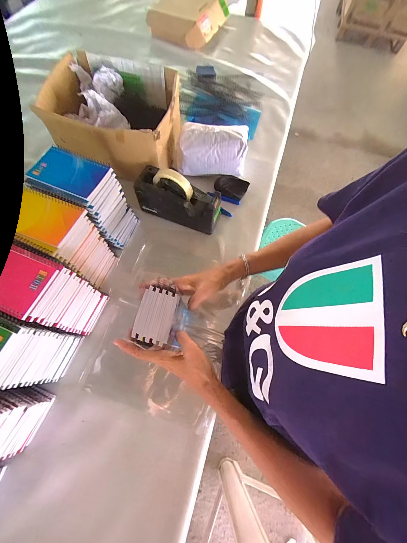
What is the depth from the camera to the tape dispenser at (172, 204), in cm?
54.9
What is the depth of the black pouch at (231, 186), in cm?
63.0
